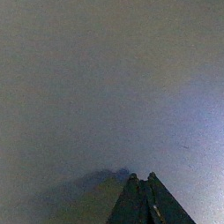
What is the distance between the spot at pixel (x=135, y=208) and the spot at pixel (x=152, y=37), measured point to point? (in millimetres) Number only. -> 54
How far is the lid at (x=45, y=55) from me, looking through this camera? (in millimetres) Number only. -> 109
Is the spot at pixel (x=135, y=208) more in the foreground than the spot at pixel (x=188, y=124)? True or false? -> true
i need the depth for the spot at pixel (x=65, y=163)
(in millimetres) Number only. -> 108
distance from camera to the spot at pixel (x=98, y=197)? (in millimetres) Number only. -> 107
